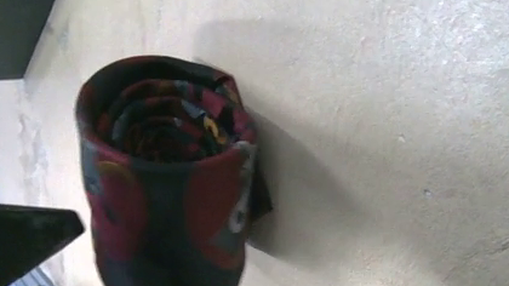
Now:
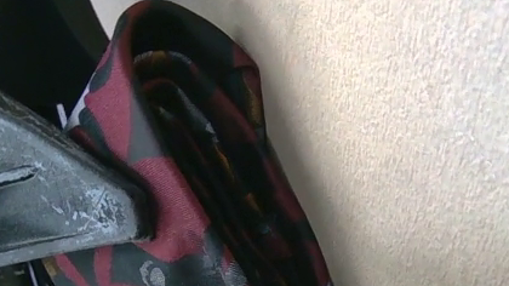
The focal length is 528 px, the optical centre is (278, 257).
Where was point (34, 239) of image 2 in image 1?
moved
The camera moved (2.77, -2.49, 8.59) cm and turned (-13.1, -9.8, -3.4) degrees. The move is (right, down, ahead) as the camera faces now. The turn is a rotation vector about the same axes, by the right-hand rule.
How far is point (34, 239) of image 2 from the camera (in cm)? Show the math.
Same point in image 1: it moved, so can't triangulate
Depth: about 15.0 cm
